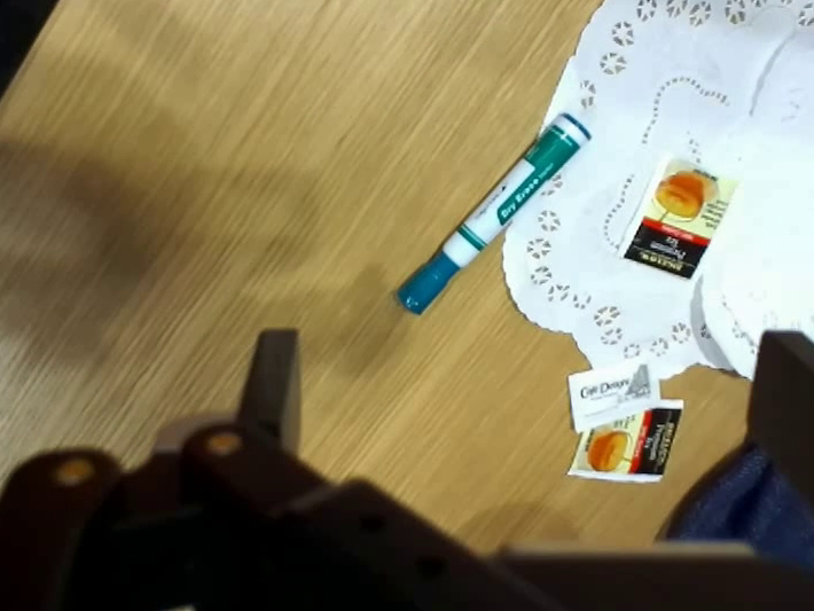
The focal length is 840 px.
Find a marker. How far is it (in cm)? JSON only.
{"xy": [492, 216], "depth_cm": 42.7}
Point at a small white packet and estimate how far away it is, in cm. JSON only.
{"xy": [615, 392], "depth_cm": 49.5}
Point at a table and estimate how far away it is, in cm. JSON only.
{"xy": [267, 80], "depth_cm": 40.6}
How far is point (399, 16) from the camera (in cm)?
40.6
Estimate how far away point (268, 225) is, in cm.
43.0
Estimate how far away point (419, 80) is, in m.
0.42
